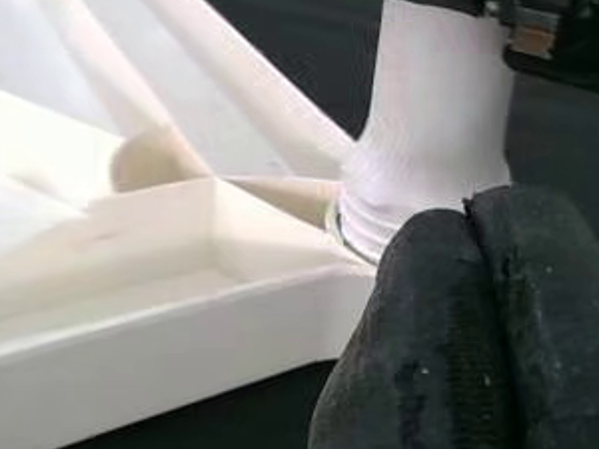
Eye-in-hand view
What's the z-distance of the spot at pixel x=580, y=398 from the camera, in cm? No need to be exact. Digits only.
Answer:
6
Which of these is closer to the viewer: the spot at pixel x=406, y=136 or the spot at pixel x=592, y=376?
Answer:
spot at pixel x=592, y=376
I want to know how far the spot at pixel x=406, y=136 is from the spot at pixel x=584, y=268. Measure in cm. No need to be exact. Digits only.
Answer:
14
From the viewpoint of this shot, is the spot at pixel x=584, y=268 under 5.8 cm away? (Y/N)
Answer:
N
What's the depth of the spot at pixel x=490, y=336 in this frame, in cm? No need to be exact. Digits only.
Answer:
7
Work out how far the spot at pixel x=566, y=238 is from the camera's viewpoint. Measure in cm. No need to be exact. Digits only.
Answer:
8
